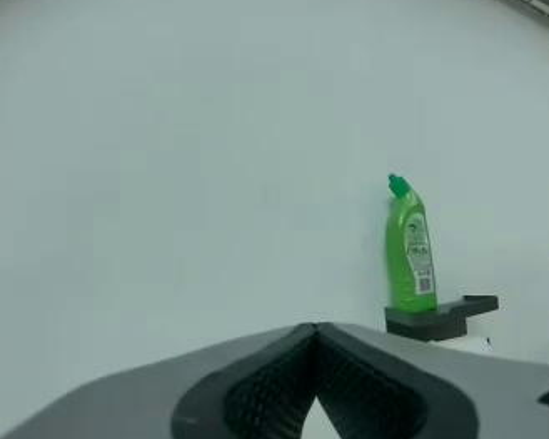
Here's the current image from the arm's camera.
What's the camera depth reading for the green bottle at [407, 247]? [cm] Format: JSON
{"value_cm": 36.3}
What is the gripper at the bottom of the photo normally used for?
It is used for grasping and holding objects.
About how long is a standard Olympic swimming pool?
An Olympic swimming pool is 50 metres long.
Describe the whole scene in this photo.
A bottle with an angled neck stands on a small dark holder against a plain, pale background. The dark, textured fingers of a gripper reach in from the bottom edge, with a smooth grey shape around them. The rest of the view is mostly empty.
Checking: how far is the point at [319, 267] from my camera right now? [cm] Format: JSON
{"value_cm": 40.6}
